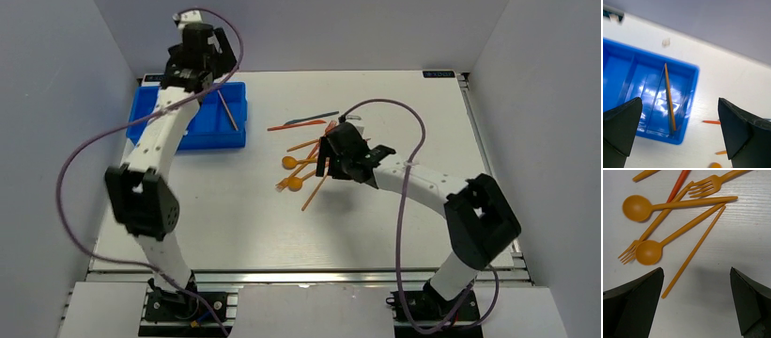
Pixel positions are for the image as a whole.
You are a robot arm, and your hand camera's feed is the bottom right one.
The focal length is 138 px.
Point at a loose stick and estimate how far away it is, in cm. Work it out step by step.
Location: (695, 249)
Endpoints: (662, 298), (725, 205)
Span in pixels = sqrt((725 - 662)**2 + (298 - 205)**2) = 112 px
Actual span ~ 19.0 cm
Depth = focal length * actual span / span in pixels = 138 * 19.0 / 112 = 23.4 cm
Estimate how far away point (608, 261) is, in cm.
26.2
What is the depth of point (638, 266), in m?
0.249
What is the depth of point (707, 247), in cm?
21.5
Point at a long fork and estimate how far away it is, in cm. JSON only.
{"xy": [627, 254], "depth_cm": 24.2}
